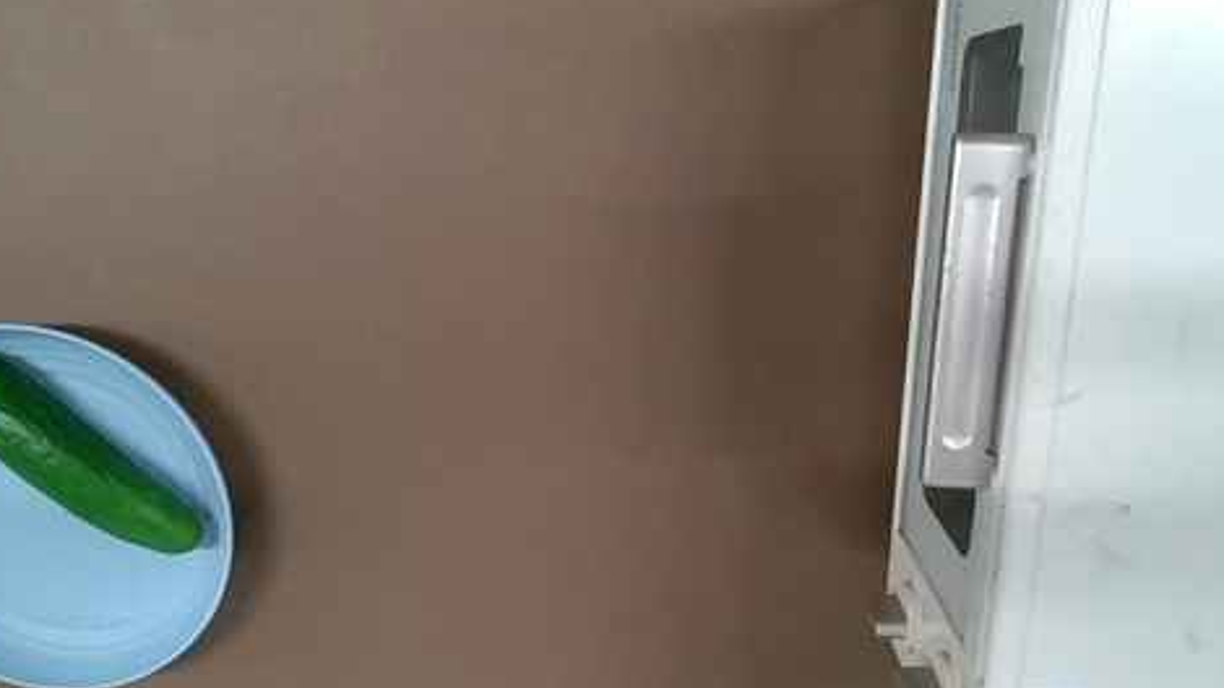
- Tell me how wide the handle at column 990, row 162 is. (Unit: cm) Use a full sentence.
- The handle at column 990, row 162 has a width of 2.4 centimetres.
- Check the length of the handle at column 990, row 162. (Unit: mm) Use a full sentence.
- The maximum extent of the handle at column 990, row 162 is roughly 133 millimetres.
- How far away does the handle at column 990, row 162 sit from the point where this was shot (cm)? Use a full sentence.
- From where the picture was taken, the handle at column 990, row 162 is about 35.5 centimetres away.
